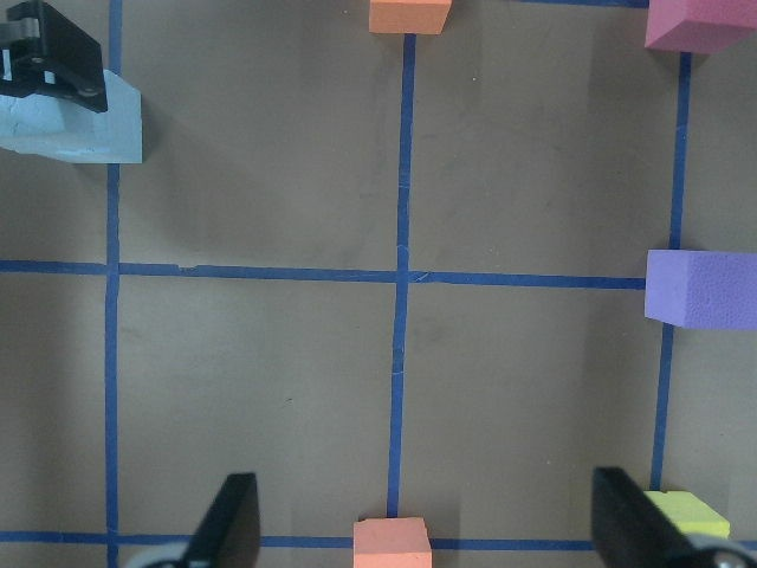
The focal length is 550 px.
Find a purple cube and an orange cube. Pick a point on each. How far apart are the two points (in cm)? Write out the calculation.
Purple cube: pixel (698, 289), depth ≈ 41.8 cm
Orange cube: pixel (387, 543), depth ≈ 44.5 cm
Offset across the image ≈ 31.3 cm
Depth offset = 44.5 - 41.8 = 2.7 cm
Straight-line distance = sqrt(offset across the image^2 + depth offset^2) = sqrt(31.3^2 + 2.7^2) = 31.4 cm
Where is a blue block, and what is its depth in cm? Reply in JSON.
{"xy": [56, 129], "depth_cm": 34.2}
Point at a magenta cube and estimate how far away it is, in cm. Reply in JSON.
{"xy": [700, 26], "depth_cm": 41.5}
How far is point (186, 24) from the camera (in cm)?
45.1
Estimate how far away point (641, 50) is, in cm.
46.5
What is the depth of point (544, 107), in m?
0.466
